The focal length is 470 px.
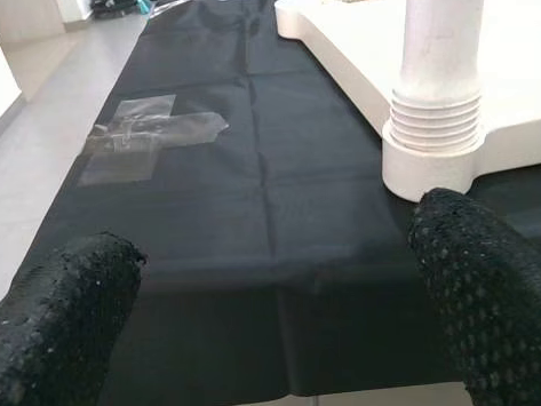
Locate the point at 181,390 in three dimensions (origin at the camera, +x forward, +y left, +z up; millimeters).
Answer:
(297, 58, -121)

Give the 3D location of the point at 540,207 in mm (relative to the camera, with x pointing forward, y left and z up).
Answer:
(274, -154, -3)

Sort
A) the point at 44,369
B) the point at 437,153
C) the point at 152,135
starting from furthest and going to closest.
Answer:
the point at 152,135, the point at 437,153, the point at 44,369

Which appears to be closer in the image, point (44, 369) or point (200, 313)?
point (44, 369)

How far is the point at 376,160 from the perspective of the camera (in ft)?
1.092

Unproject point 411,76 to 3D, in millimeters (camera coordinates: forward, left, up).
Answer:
(238, -70, 63)

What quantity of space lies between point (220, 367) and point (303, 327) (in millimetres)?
60

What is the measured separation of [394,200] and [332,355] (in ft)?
0.338

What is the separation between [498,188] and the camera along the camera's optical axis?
29.2 centimetres

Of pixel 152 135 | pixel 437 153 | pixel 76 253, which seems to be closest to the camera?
pixel 76 253

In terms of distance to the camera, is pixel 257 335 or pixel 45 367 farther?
pixel 257 335

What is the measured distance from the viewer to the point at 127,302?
0.095 metres

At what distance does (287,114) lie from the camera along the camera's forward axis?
0.402 metres

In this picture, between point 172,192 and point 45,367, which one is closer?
point 45,367

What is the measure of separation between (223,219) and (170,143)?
11.5cm

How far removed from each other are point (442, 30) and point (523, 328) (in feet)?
0.602

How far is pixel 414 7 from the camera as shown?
220 millimetres

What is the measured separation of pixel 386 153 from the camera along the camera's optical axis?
27.8 cm

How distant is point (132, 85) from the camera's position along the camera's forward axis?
495 millimetres

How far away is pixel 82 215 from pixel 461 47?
24.9 centimetres

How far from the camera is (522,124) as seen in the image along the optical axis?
0.285m

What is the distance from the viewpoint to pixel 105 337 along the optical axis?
8.1 centimetres

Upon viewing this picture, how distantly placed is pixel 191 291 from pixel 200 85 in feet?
0.882
